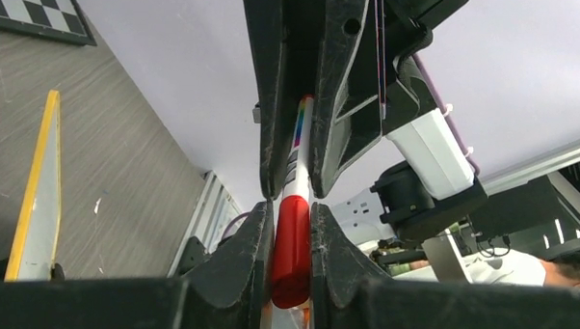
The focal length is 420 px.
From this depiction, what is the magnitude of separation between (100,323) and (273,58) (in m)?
0.175

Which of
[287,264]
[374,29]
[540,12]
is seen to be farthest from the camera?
[540,12]

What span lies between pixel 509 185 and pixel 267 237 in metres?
0.922

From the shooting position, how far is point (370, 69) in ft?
0.717

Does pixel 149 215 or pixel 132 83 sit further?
pixel 132 83

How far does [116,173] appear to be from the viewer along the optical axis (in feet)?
2.062

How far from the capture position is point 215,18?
0.759 meters

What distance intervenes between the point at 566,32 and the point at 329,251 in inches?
33.49

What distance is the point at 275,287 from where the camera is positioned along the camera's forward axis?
4.52 inches

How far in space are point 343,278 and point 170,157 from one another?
2.464ft

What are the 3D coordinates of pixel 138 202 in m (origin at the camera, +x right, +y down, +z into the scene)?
(-0.236, 0.058, 0.650)

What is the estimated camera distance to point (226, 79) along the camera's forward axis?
815mm

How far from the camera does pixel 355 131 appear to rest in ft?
0.752

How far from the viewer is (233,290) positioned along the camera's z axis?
0.228 feet

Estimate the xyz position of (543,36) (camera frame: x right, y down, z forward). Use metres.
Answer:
(0.463, -0.233, 0.743)

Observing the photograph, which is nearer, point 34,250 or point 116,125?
point 34,250

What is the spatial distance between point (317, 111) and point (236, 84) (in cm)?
66.5

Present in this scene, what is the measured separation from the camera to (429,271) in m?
0.735

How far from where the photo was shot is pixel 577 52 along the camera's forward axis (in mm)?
754

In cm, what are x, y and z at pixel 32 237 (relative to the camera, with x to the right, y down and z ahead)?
(-16.2, 4.6, 26.1)

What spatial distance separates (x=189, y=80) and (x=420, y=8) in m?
0.610

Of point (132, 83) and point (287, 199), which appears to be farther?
point (132, 83)

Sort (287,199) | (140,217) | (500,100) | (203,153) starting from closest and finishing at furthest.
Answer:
(287,199) → (140,217) → (500,100) → (203,153)
